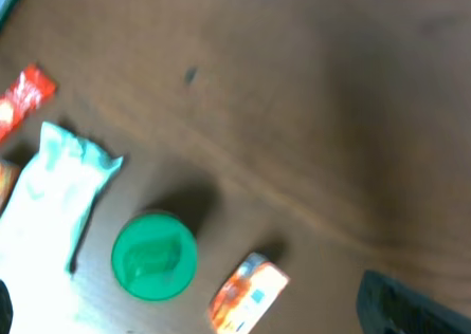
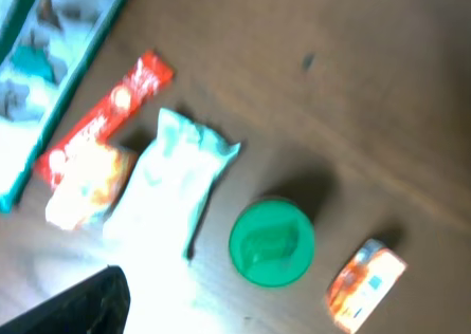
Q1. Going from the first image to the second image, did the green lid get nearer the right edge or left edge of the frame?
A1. right edge

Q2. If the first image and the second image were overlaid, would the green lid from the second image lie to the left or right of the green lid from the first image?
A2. right

